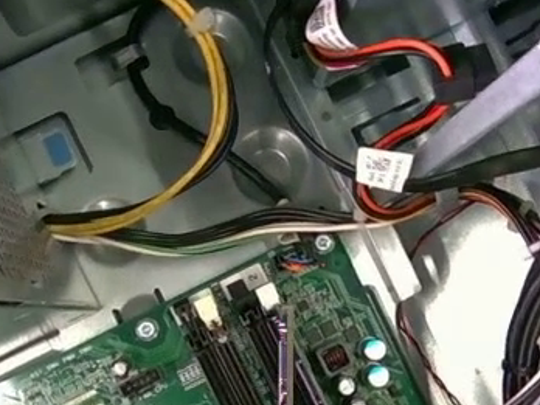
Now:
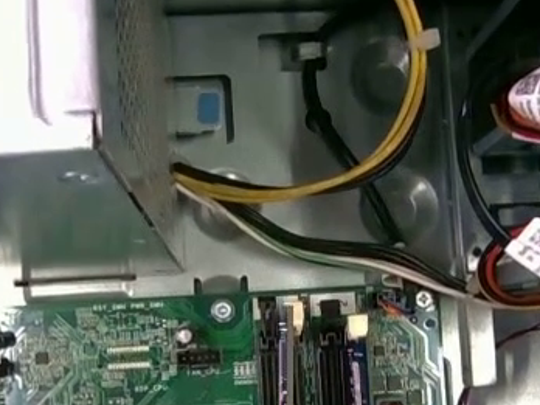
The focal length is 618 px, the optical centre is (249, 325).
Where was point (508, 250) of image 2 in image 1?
[359, 180]
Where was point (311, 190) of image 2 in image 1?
[171, 193]
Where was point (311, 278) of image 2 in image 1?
[215, 265]
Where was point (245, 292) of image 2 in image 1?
[163, 303]
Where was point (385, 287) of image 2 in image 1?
[285, 246]
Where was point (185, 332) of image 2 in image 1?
[118, 365]
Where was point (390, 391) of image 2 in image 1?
[327, 338]
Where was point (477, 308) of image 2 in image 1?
[376, 229]
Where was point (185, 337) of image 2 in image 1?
[120, 369]
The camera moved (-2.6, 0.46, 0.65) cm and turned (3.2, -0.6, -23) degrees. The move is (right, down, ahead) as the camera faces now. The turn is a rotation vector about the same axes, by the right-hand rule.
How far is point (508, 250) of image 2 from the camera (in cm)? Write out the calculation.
Match in image 1: (359, 180)
Lens distortion: small
With the camera's turn undone = (359, 180) rotated by (-3.2, 0.6, 23) degrees = (405, 270)
Shift in x = 405 - 508 = -103 px
Pixels from centre = 405 - 249 = 156 px
Depth = (focal length * move right - pixels from centre * move ahead) / shift = (618 * (-2.6) - 156 * 0.65) / (-103) = (-1606.8 - 101.4) / (-103) = -1708.2 / (-103) = 16.6 cm
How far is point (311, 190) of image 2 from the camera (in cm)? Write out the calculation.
Match in image 1: (171, 193)
Lens distortion: small
With the camera's turn undone = (171, 193) rotated by (-3.2, 0.6, 23) degrees = (229, 210)
Shift in x = 229 - 311 = -82 px
Pixels from centre = 229 - 249 = -20 px
Depth = (focal length * move right - pixels from centre * move ahead) / shift = (618 * (-2.6) - (-20) * 0.65) / (-82) = (-1606.8 - (-13)) / (-82) = -1593.8 / (-82) = 19.4 cm
